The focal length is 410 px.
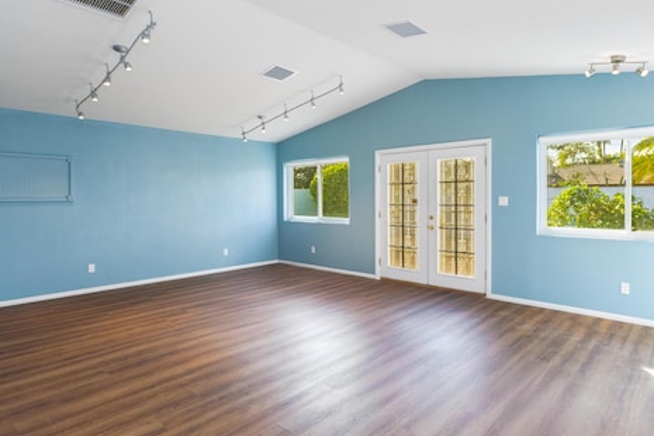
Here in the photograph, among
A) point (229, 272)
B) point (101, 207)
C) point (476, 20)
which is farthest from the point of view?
point (229, 272)

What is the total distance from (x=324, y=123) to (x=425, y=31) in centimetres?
391

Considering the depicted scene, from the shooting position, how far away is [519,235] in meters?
4.99

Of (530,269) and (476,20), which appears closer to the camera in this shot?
(476,20)

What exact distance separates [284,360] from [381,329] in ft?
3.80

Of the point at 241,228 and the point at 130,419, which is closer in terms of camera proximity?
the point at 130,419

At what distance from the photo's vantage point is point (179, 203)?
722cm

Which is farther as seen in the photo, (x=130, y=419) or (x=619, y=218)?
(x=619, y=218)

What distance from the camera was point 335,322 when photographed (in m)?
4.54

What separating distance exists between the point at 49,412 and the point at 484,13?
4104 mm

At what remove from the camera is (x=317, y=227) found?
782 centimetres

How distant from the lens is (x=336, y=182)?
7.59 metres

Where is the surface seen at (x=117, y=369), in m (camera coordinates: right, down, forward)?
(-1.65, 1.20, 3.54)

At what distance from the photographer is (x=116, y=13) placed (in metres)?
3.62

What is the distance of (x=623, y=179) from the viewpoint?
4.24 m

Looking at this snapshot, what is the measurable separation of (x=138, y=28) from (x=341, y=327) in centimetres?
346

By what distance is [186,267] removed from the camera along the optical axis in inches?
290

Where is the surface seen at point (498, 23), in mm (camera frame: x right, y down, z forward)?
(1416, -1601, 3186)

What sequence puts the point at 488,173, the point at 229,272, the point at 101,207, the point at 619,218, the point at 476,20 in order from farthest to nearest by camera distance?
the point at 229,272 → the point at 101,207 → the point at 488,173 → the point at 619,218 → the point at 476,20

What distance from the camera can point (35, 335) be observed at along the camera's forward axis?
447 centimetres

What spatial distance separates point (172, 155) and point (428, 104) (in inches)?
168

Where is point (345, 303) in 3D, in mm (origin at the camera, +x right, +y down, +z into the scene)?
(264, 1095, 5364)

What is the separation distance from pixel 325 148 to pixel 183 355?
15.3 feet
